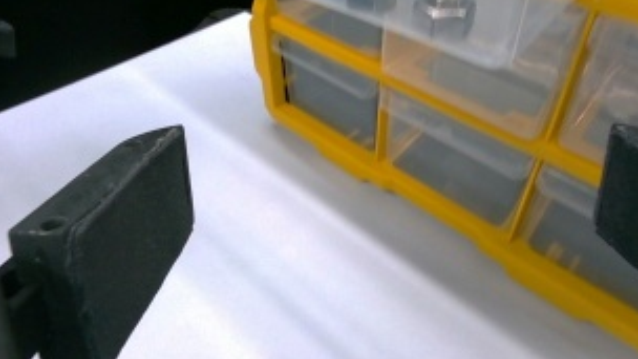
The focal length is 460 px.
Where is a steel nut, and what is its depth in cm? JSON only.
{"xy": [443, 5], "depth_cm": 15.9}
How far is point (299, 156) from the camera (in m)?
0.425
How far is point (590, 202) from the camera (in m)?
0.255
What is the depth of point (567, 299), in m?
0.295
